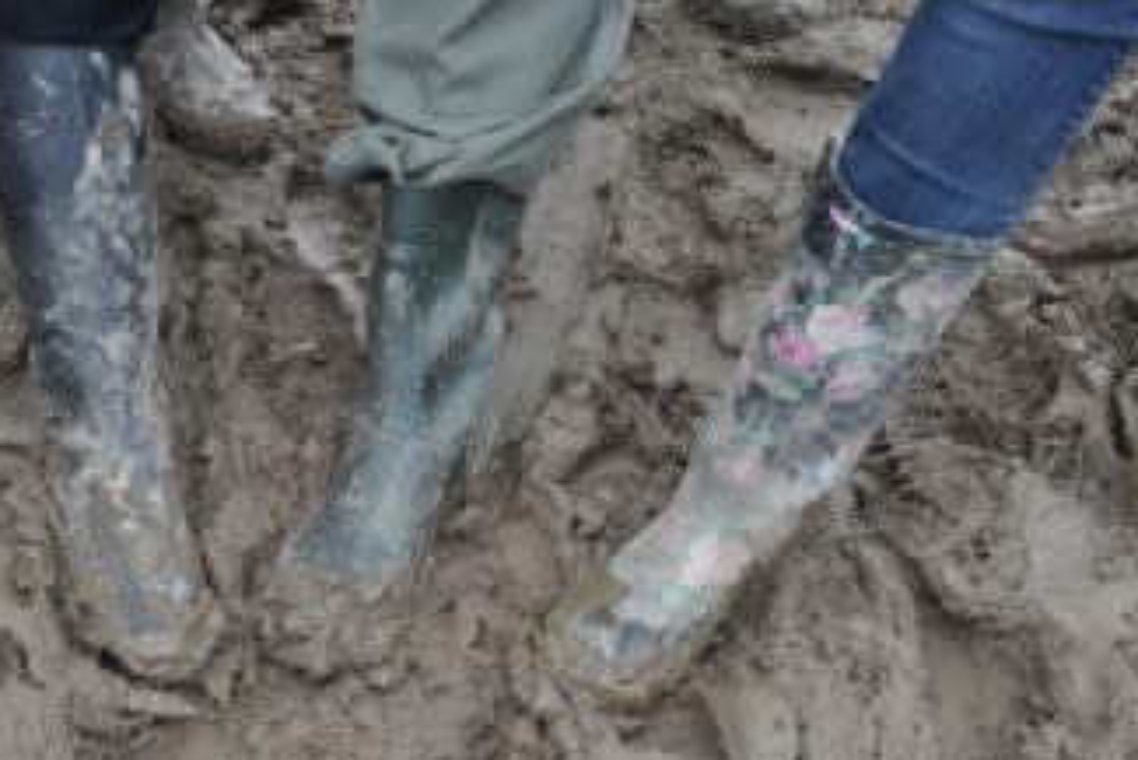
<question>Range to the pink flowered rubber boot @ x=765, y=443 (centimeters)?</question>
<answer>177 cm</answer>
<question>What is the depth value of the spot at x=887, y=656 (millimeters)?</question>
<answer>1848 mm</answer>
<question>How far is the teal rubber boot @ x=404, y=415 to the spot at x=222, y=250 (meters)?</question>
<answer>0.28 m</answer>
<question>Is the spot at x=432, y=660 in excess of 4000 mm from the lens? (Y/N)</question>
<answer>N</answer>
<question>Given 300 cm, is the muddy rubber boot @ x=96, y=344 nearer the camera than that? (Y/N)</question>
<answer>Y</answer>
